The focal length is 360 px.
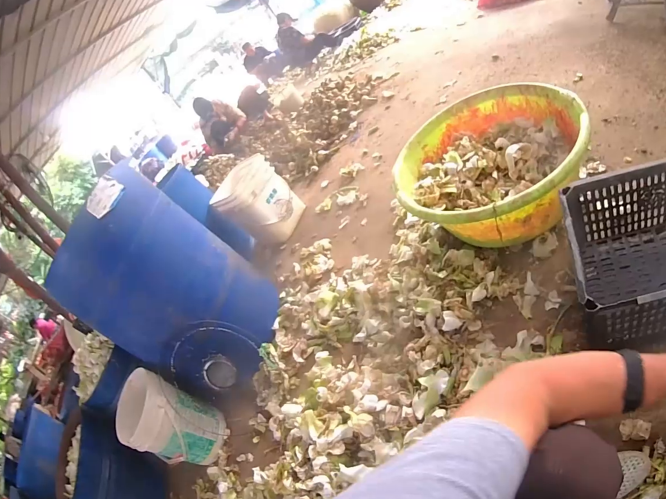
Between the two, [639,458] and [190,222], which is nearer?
[639,458]

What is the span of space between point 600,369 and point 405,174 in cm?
86.8

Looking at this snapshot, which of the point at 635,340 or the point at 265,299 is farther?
the point at 265,299

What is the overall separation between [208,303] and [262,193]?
0.613 meters

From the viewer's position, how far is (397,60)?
2.442m

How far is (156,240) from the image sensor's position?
104.4cm

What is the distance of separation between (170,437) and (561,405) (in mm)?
1173

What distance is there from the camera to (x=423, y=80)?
1.938 m

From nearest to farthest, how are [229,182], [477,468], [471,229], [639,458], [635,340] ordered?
1. [477,468]
2. [639,458]
3. [635,340]
4. [471,229]
5. [229,182]

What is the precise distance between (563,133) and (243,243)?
152.6cm

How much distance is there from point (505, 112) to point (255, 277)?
3.570ft

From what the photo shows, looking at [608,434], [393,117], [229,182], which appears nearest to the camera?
[608,434]

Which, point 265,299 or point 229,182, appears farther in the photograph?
point 229,182

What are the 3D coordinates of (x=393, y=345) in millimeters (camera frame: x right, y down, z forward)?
(160, 261, 939)

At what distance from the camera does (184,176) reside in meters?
1.668

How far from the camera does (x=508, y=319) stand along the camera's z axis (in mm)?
781

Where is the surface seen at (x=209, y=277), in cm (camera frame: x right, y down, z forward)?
(-41.2, 8.9, 113.4)

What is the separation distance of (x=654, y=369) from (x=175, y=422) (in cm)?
125.1

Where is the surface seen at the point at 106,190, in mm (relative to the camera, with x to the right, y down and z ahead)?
(-679, -169, 893)

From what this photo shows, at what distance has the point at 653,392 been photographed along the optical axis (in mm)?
223

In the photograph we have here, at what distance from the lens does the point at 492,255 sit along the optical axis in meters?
0.897

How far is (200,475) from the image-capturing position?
113.9cm

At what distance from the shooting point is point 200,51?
10.685 metres
